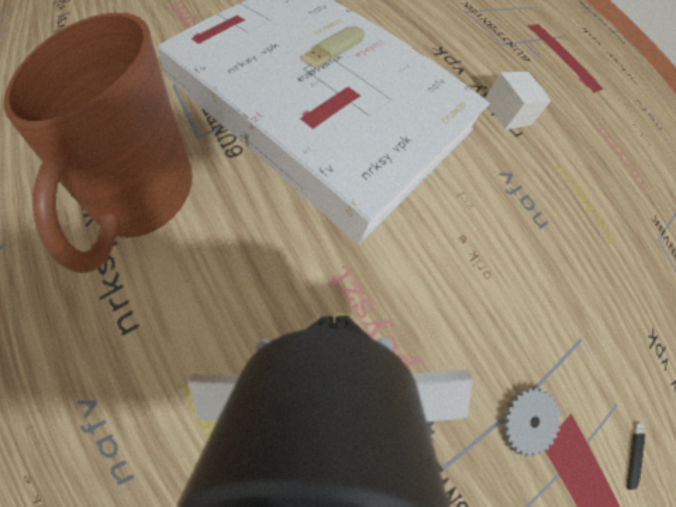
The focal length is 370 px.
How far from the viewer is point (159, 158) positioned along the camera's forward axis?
0.519 ft

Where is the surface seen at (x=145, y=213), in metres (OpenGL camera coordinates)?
(-0.100, 0.021, -0.176)

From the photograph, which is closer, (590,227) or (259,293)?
(259,293)

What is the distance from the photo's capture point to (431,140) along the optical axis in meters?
0.205

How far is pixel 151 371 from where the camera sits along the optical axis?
6.61 inches

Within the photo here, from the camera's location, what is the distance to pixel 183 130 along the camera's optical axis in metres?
0.221

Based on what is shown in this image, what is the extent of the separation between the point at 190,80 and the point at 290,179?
9.7 cm

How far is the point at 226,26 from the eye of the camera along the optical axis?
223mm

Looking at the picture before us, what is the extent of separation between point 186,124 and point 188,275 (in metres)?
0.104

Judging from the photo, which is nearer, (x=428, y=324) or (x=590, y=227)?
(x=428, y=324)

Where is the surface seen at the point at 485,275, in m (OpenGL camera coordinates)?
(0.088, -0.013, -0.211)

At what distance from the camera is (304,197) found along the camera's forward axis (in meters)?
0.214

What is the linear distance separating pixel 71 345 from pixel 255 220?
0.128m

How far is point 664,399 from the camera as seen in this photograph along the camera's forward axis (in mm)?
194

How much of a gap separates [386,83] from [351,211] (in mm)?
94

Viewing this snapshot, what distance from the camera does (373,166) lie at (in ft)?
0.631
